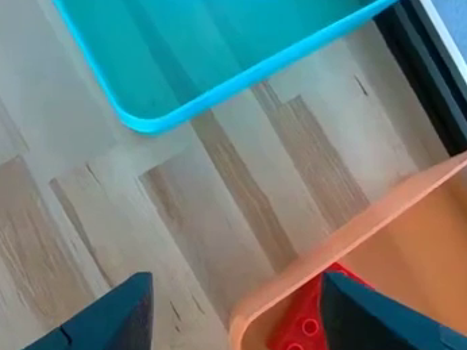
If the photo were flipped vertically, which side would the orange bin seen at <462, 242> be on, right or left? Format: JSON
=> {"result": "right"}
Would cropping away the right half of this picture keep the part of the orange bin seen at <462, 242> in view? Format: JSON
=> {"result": "no"}
